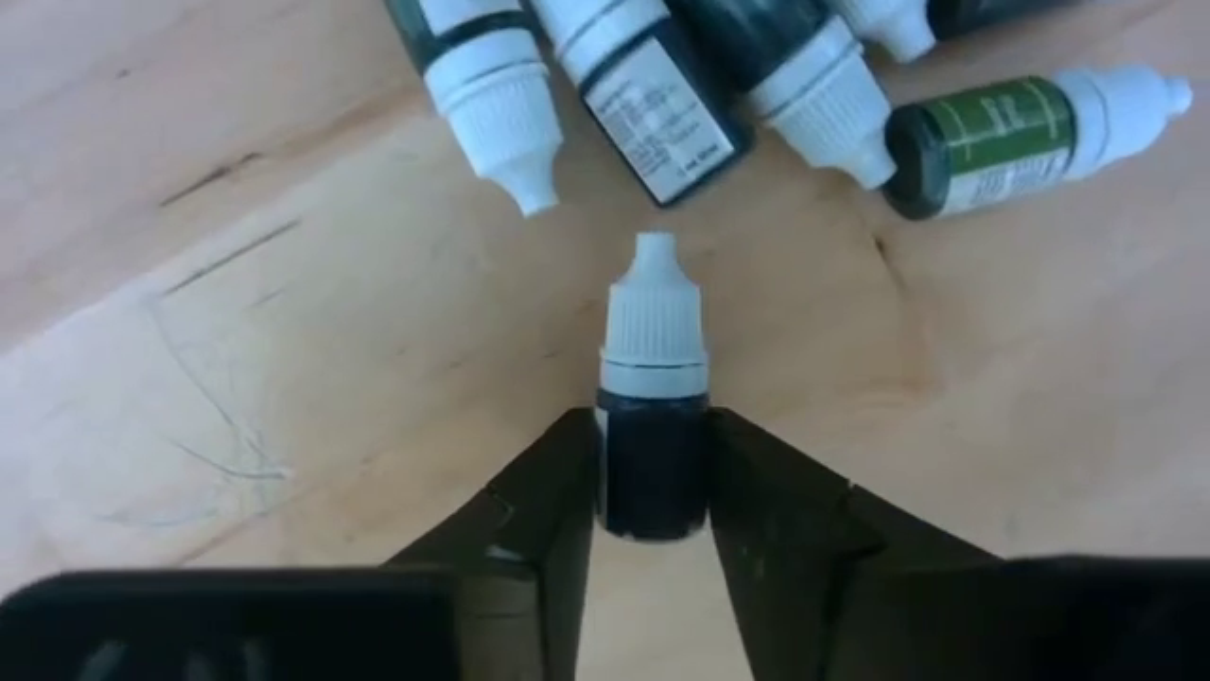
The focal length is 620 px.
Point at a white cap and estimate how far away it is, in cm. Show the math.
Location: (653, 352)
Endpoints: (655, 233), (655, 398)
Apparent size = 398 - 233 = 165 px
Real size ≈ 2.6 cm
Distance = focal length * real size / apparent size = 620 * 2.6 / 165 = 9.8 cm
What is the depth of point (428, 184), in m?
0.103
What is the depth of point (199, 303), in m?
0.102
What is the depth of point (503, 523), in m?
0.066
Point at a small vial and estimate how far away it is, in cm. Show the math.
Location: (1010, 139)
Endpoints: (898, 168), (1192, 94)
Apparent size = sqrt((1192 - 898)^2 + (168 - 94)^2) = 303 px
Real size ≈ 4.8 cm
Distance = focal length * real size / apparent size = 620 * 4.8 / 303 = 9.8 cm
